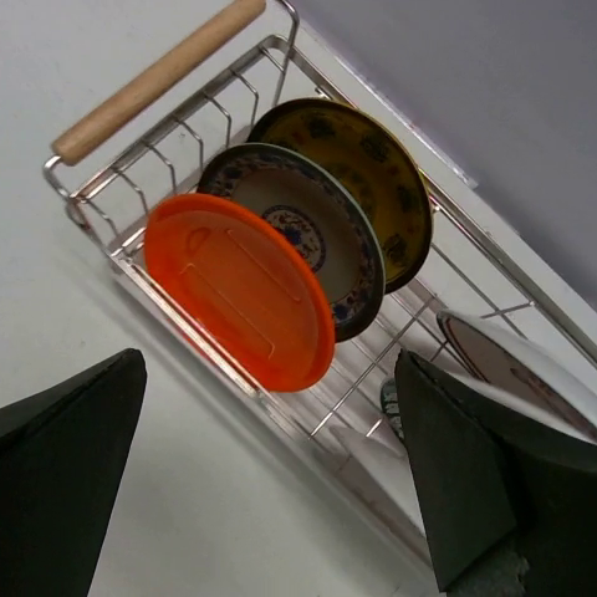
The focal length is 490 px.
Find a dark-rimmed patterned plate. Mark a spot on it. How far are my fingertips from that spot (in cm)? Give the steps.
Where the fingertips would meet: at (269, 360), depth ≈ 14.9 cm
Dark-rimmed patterned plate: at (309, 218), depth ≈ 31.2 cm
Forward = object depth − fingertip depth = 31.2 − 14.9 = 16.3 cm
Right of the fingertips ≈ 1.8 cm
Down from the fingertips ≈ -7.3 cm
Distance = √(forward² + right² + down²) = √(16.3² + 1.8² + (-7.3)²) = 18.0 cm
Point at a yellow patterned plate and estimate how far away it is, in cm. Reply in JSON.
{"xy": [376, 157], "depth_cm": 30.5}
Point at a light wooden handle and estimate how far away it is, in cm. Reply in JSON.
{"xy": [157, 82], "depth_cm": 24.7}
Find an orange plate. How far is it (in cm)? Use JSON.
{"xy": [240, 289], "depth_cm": 31.5}
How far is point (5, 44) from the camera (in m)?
0.42
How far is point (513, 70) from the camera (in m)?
0.37
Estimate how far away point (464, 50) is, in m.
0.39
